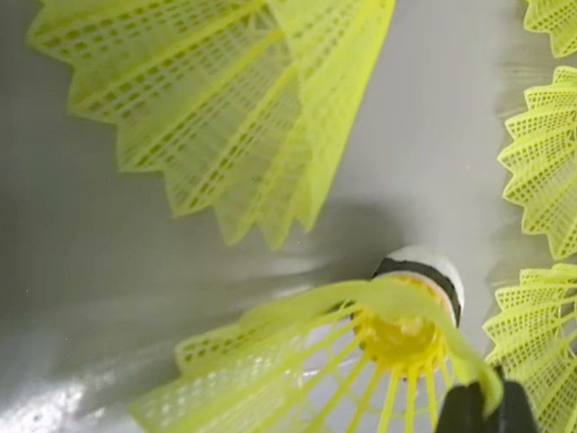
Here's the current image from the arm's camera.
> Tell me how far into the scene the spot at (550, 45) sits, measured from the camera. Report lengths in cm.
Approximately 17.1 centimeters.
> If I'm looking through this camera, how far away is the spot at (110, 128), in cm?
12.3 centimeters or so.
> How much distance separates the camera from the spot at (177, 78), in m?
0.121 meters or so.
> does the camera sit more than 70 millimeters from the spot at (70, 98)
Yes
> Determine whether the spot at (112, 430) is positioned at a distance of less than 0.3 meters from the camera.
Yes
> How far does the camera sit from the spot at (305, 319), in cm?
About 13.5 centimeters.
